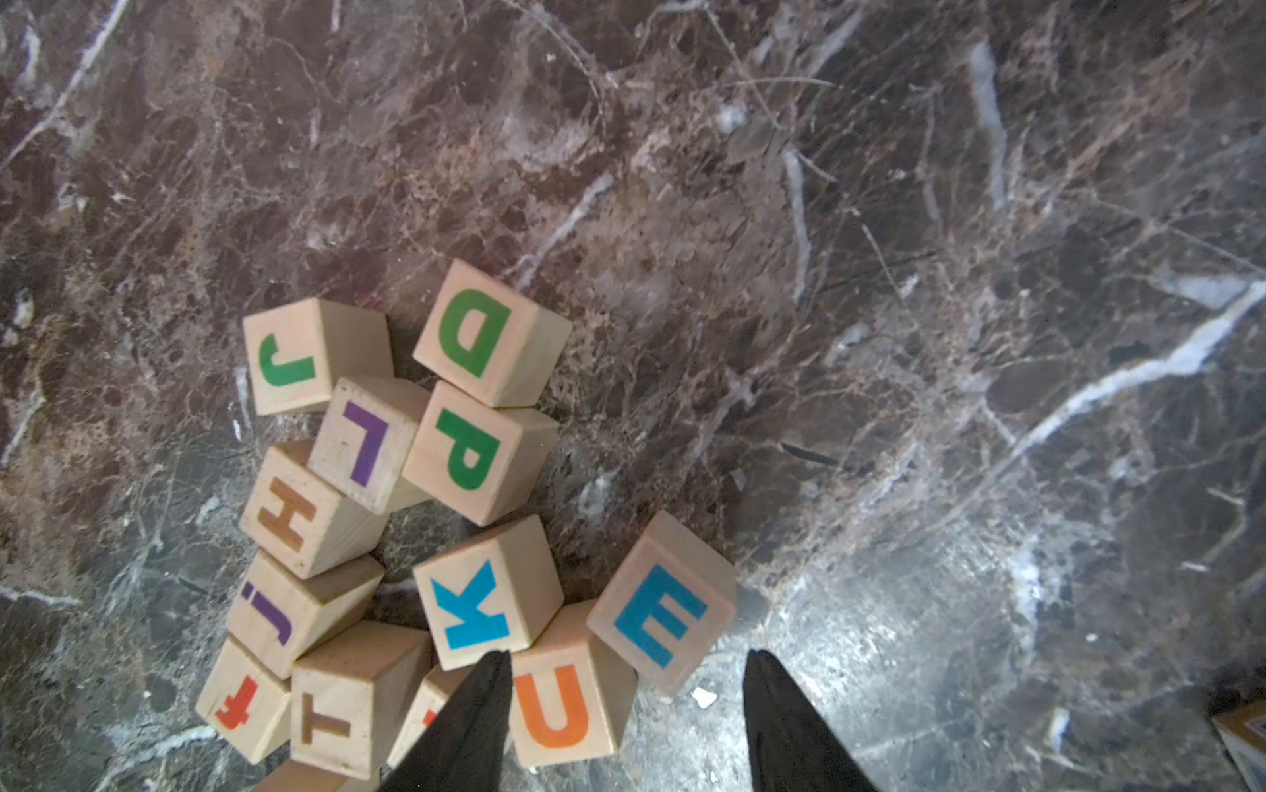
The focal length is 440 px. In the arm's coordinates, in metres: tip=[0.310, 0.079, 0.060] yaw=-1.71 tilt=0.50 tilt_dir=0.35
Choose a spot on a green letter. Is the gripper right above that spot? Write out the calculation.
Green letter: pixel (472, 358)
Spot straight below the gripper: (649, 614)
Error right in the picture ≈ -0.050 m
Error up in the picture ≈ 0.062 m
Picture right, in the arm's axes = (cos(yaw), sin(yaw)) = (cos(-1.71), sin(-1.71)) = (-0.139, -0.990)
Picture up, in the arm's axes = (-sin(yaw), cos(yaw)) = (0.990, -0.139)
Move = error right · picture right + error up · picture up = -0.050 · (-0.139, -0.990) + 0.062 · (0.990, -0.139) = (0.068, 0.041) m
Goal = tip + move = (0.310, 0.079) + (0.068, 0.041) = (0.378, 0.120) m
Length of the move = √(0.068² + 0.041²) = 0.079 m
Lined up (within 0.02 m)? 0.079 ≥ 0.02, so no
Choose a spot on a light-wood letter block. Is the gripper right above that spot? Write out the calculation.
Light-wood letter block: pixel (314, 342)
Spot straight below the gripper: (649, 614)
Error right in the picture ≈ -0.103 m
Error up in the picture ≈ 0.067 m
Picture right, in the arm's axes = (cos(yaw), sin(yaw)) = (cos(-1.71), sin(-1.71)) = (-0.139, -0.990)
Picture up, in the arm's axes = (-sin(yaw), cos(yaw)) = (0.990, -0.139)
Move = error right · picture right + error up · picture up = -0.103 · (-0.139, -0.990) + 0.067 · (0.990, -0.139) = (0.081, 0.093) m
Goal = tip + move = (0.310, 0.079) + (0.081, 0.093) = (0.391, 0.172) m
Length of the move = √(0.081² + 0.093²) = 0.123 m
Lined up (within 0.02 m)? 0.123 ≥ 0.02, so no
